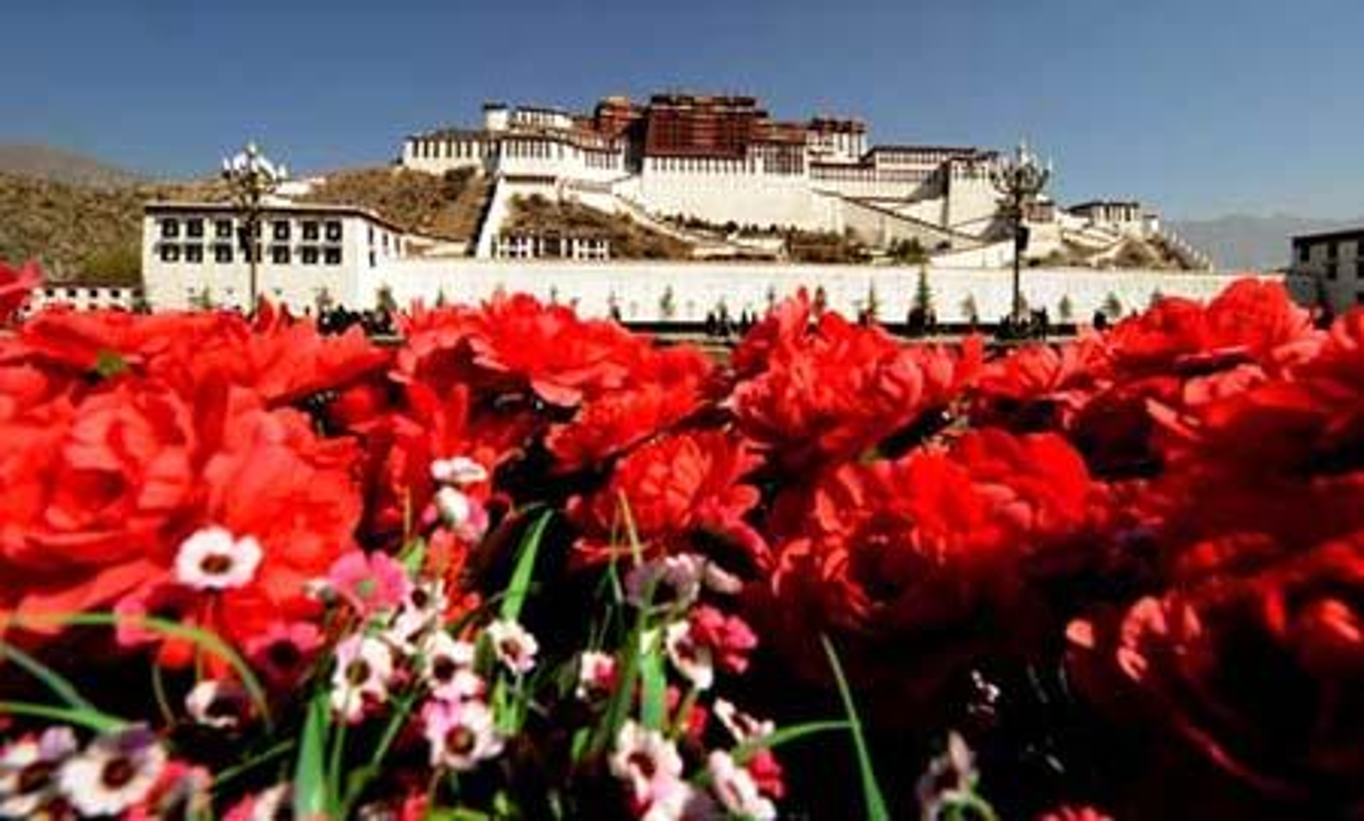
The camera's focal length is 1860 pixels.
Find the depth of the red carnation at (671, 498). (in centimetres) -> About 107.4 cm from the camera.
